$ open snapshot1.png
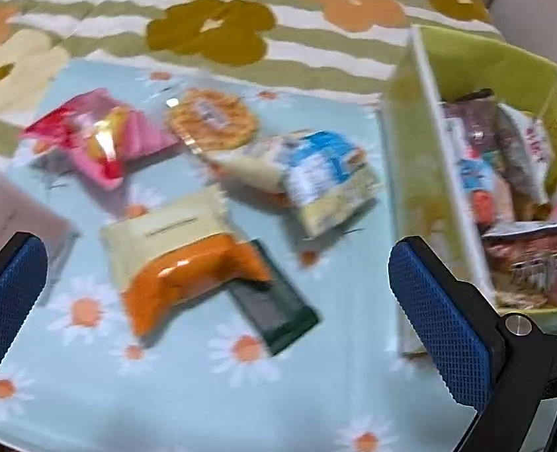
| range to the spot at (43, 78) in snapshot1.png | 60.7 centimeters |
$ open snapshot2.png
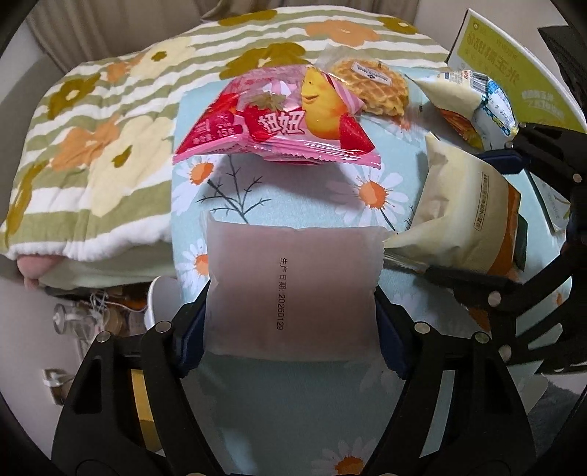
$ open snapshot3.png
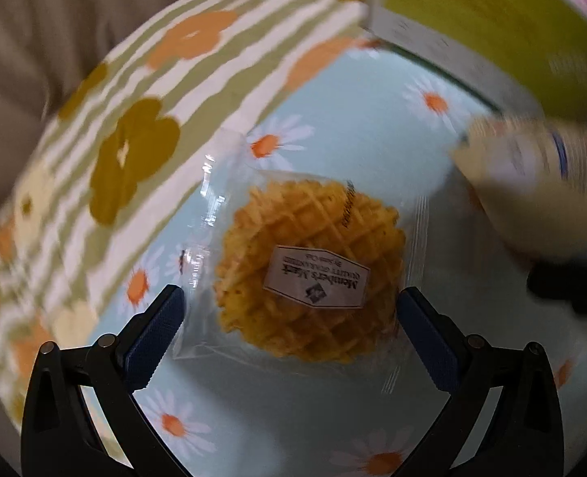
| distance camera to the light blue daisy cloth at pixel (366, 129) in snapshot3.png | 14.4 centimeters |
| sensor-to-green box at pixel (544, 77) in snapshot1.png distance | 42.2 centimeters |
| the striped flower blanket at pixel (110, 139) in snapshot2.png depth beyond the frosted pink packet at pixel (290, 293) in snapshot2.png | 32.3 centimeters |
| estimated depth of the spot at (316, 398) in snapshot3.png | 11.1 centimeters |
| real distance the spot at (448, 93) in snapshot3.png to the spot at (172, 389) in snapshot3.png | 28.2 centimeters |
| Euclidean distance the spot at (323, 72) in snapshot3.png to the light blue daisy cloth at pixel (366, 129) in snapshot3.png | 7.8 centimeters |
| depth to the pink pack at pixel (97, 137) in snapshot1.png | 30.9 centimeters |
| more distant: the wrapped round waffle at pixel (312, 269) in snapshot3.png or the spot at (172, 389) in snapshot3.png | The spot at (172, 389) in snapshot3.png |
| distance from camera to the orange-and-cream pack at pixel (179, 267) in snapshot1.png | 28.3 centimeters |
